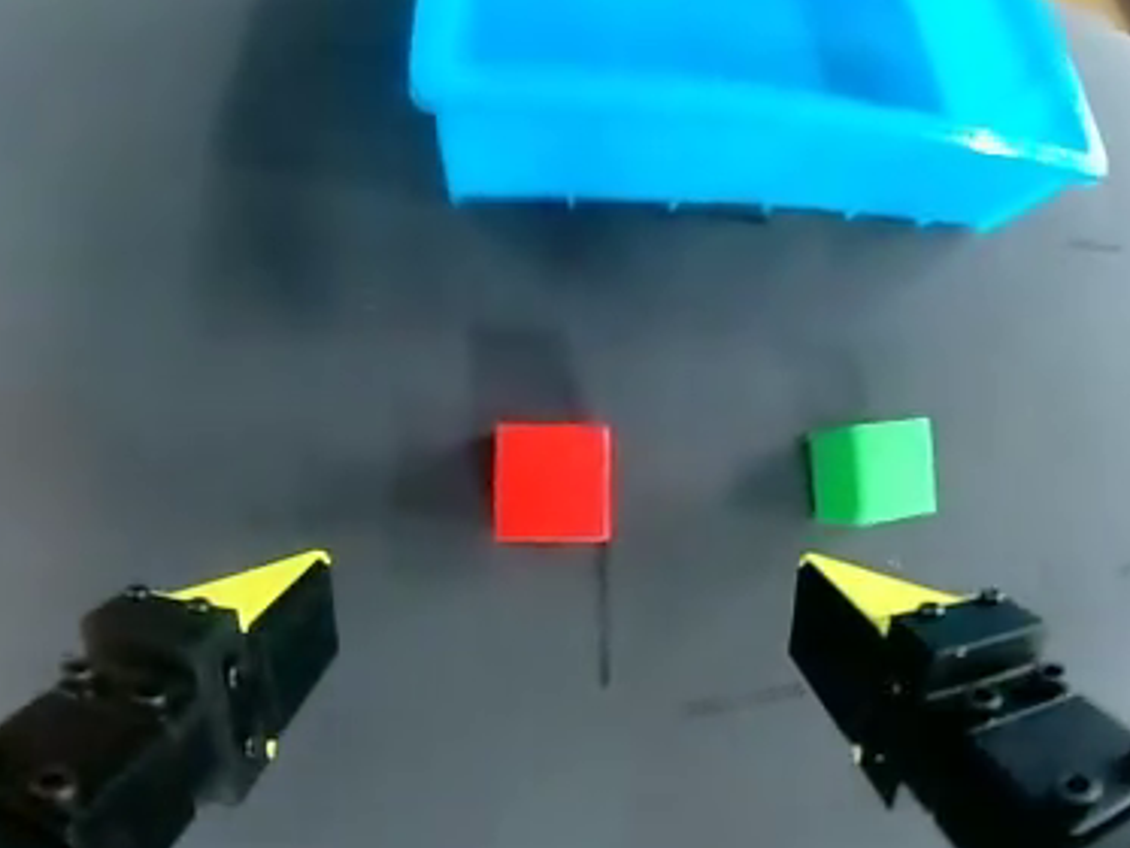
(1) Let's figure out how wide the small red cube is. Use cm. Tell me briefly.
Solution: I'd say 3.1 centimeters.
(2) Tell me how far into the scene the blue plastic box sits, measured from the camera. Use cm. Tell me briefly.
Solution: 17.2 centimeters.
